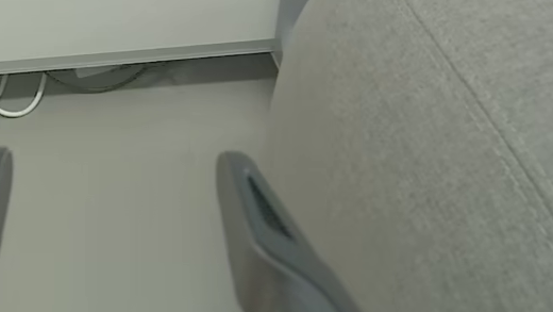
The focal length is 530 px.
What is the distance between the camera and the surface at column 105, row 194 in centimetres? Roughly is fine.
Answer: 60 cm
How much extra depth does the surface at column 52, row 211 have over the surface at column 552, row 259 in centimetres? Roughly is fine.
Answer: 38 cm
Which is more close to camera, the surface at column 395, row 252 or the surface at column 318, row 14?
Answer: The surface at column 395, row 252
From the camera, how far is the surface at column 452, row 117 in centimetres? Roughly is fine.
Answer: 24 cm
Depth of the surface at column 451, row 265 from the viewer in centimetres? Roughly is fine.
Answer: 21 cm
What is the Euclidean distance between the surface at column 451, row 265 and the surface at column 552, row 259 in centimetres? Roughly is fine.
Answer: 3 cm
